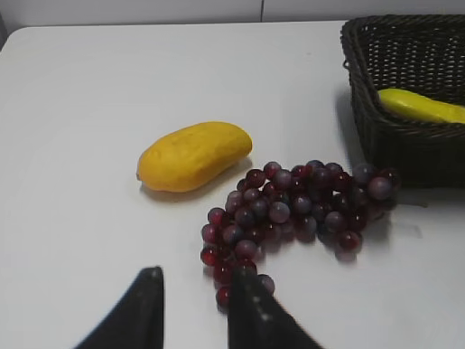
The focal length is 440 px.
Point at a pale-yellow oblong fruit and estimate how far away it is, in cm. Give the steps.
Location: (195, 155)
Endpoints: (142, 182), (244, 131)
Size in the image = sqrt((244 - 142)**2 + (182 - 131)**2) = 114 px
Actual size ~ 11.3 cm
Distance from the camera = focal length * actual size / size in the image = 440 * 11.3 / 114 = 43.6 cm
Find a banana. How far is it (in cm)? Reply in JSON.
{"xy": [425, 108], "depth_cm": 46.3}
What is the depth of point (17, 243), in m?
0.400
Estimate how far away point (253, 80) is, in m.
0.582
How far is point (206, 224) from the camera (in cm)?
40.0
